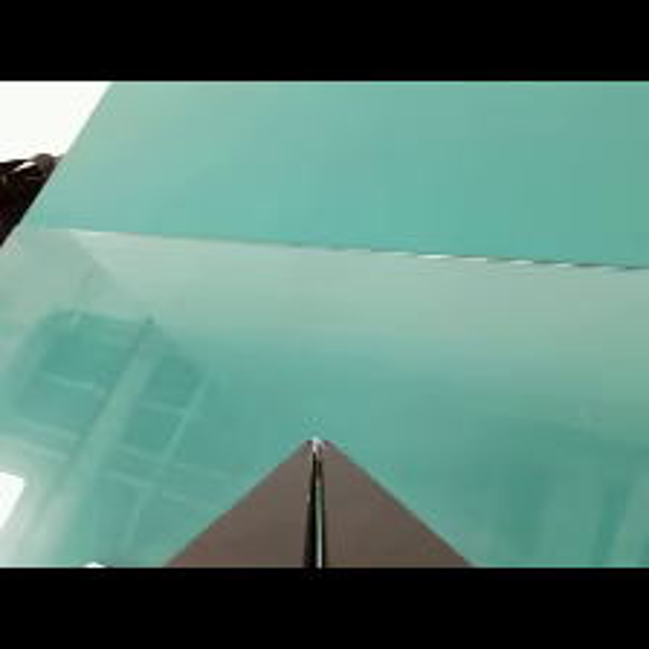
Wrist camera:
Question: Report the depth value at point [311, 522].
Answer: 12.2 cm

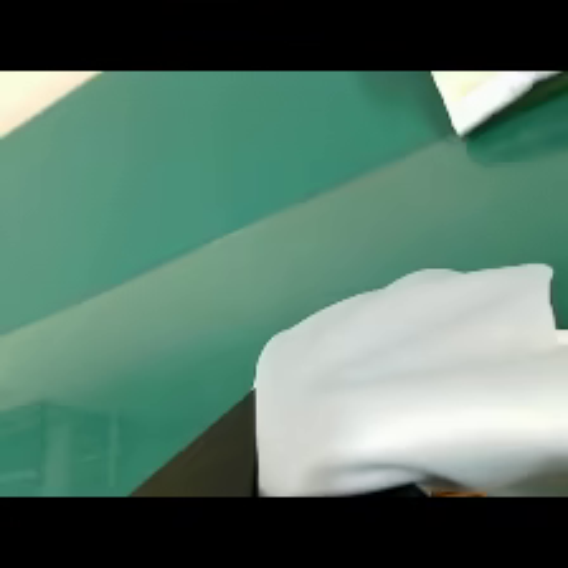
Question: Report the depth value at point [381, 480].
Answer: 11.0 cm

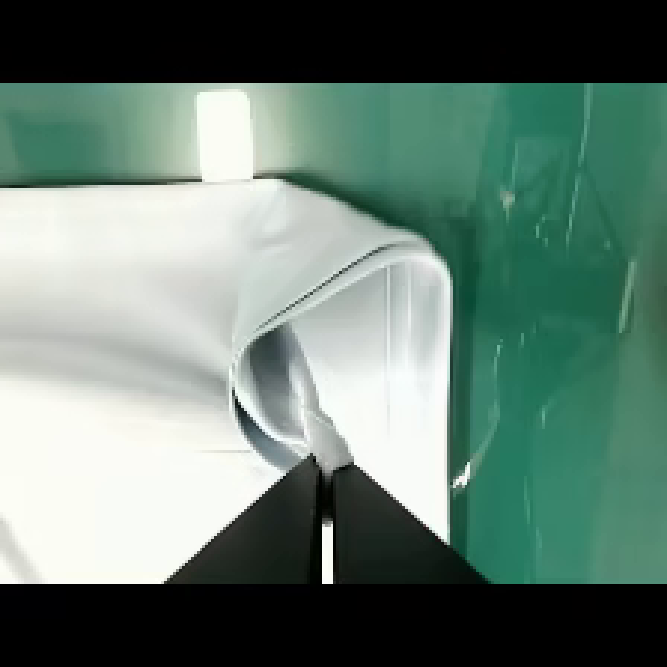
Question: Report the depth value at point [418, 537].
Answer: 12.2 cm

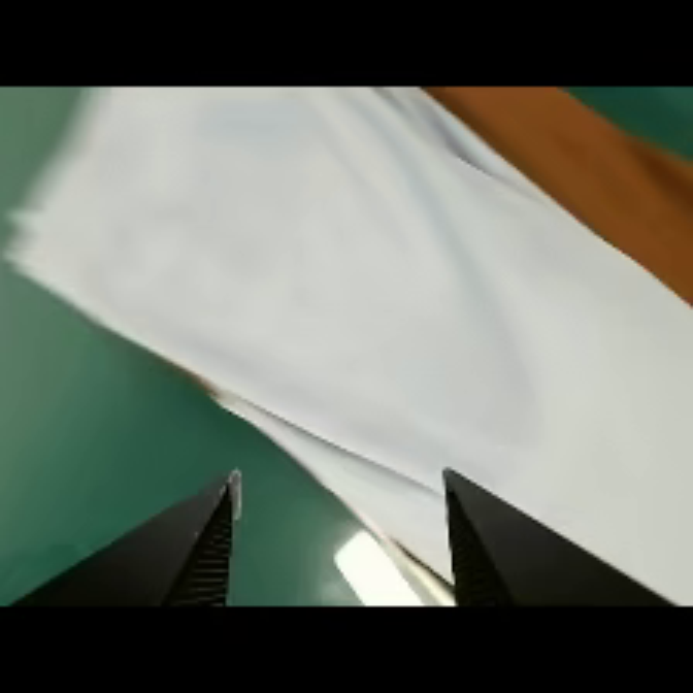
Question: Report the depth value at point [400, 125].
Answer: 43.0 cm

